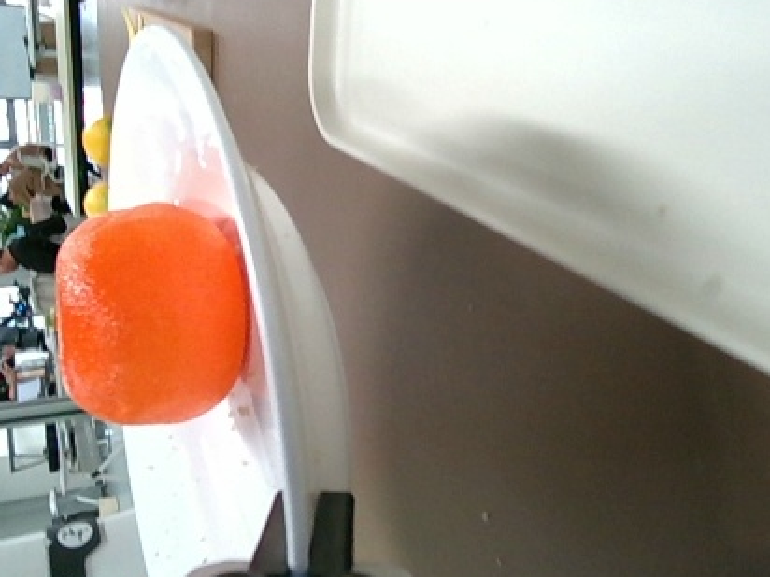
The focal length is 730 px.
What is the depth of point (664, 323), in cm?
18.5
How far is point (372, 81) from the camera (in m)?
0.318
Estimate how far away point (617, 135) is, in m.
0.191
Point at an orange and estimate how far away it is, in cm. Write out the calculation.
Pixel: (154, 312)
Opposite edges: (147, 206), (159, 420)
Apparent span = √((159 - 147)² + (420 - 206)²) = 214 px
Real span ≈ 6.1 cm
Depth = focal length × real span / apparent span = 730 × 6.1 / 214 = 20.8 cm
